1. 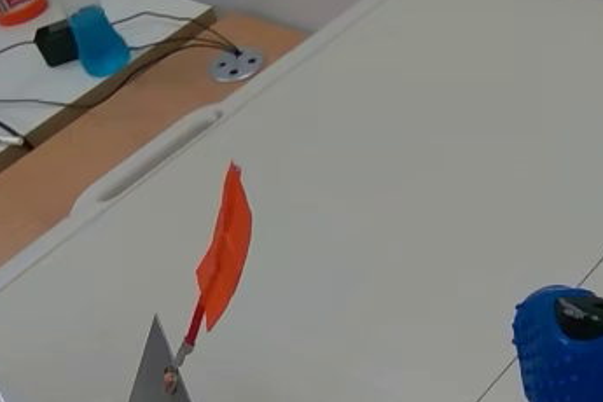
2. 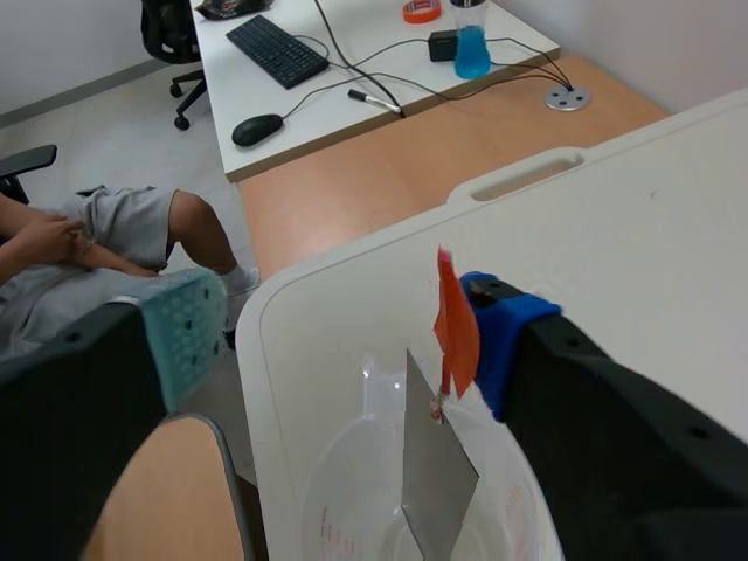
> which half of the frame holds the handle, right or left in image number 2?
right
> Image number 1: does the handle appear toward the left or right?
left
